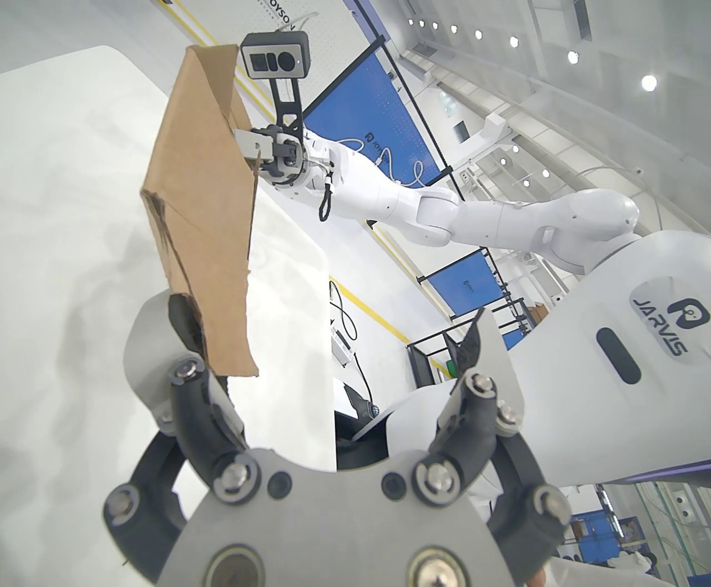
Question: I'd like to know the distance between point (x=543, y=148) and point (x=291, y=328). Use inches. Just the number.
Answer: 206.8

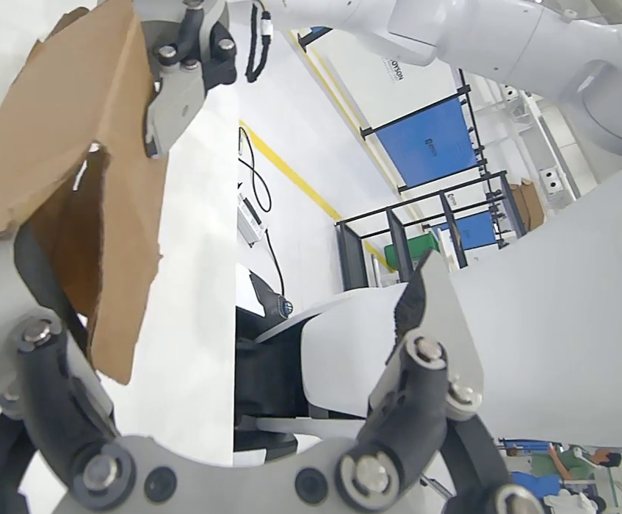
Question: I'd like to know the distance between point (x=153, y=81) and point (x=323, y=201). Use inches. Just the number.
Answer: 96.3

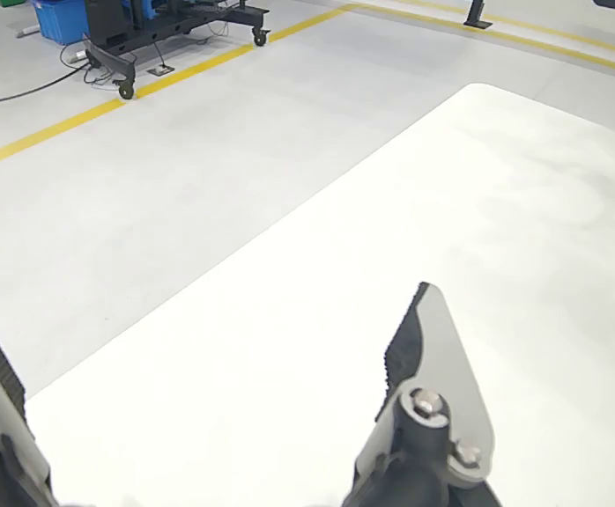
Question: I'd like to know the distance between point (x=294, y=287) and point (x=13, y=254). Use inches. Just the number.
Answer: 46.0

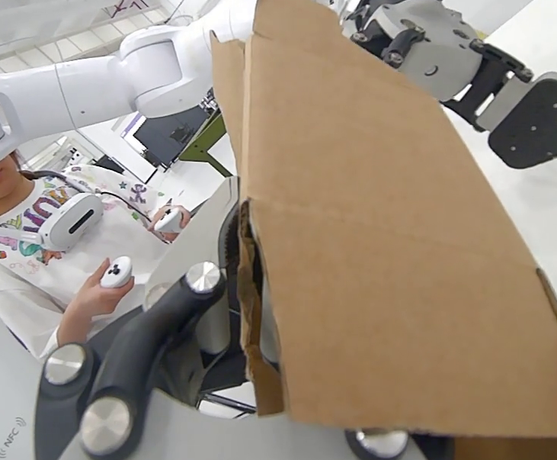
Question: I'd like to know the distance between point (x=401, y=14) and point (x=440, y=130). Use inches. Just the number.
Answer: 6.6

